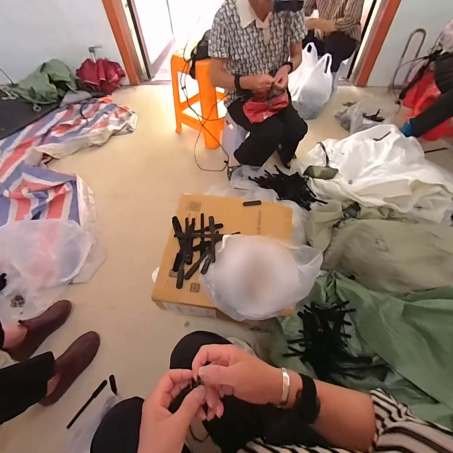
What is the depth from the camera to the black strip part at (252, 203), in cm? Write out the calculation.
Edges: (242, 204), (261, 202)
True span parallel to the image plane ~ 6.4 cm
Span in the image = sqrt((261 - 242)**2 + (204 - 202)**2) = 19 px
Focal length ~ 240 px
Distance from the camera = focal length * true span / span in the image = 240 * 6.4 / 19 = 80.8 cm
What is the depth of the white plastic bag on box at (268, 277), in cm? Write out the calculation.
Edges: (200, 277), (318, 277)
True span parallel to the image plane ~ 30.5 cm
Span in the image = 318 - 200 = 118 px
Distance from the camera = focal length * true span / span in the image = 240 * 30.5 / 118 = 62.0 cm
